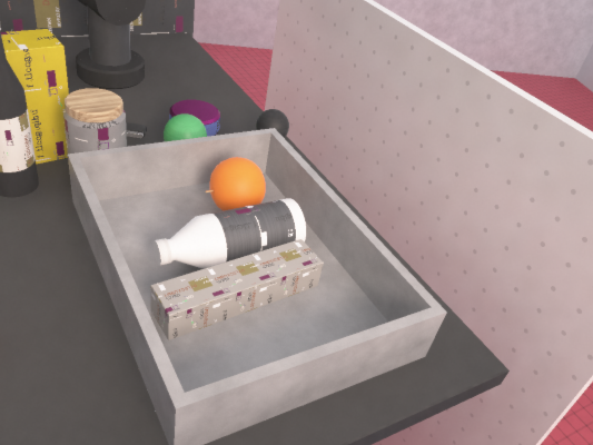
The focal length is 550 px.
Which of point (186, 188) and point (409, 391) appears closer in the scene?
point (409, 391)

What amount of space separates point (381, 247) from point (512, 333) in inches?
16.50

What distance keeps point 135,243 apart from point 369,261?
296 millimetres

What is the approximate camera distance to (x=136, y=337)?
1.754 ft

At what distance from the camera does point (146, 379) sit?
1.747 ft

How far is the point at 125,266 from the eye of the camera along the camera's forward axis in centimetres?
56.2

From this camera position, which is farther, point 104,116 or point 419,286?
point 104,116

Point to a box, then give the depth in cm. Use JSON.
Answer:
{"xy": [233, 287], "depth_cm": 60.7}

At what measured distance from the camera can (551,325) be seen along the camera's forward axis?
86.8cm

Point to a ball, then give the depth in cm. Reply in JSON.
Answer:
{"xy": [273, 121], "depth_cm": 91.7}

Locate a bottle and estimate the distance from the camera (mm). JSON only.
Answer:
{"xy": [0, 111], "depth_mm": 658}

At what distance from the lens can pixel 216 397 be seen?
465 millimetres

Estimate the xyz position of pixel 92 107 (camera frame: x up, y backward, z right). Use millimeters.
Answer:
(146, -703, -259)

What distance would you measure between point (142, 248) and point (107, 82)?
1.471 feet

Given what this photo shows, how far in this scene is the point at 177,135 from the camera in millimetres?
831

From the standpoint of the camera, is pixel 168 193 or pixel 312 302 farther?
pixel 168 193

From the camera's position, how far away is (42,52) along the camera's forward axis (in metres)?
0.715

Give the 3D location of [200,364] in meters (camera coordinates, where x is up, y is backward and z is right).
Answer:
(-0.148, -0.569, -0.099)

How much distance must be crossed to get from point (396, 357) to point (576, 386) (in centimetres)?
42.3

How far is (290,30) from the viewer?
4.477 feet
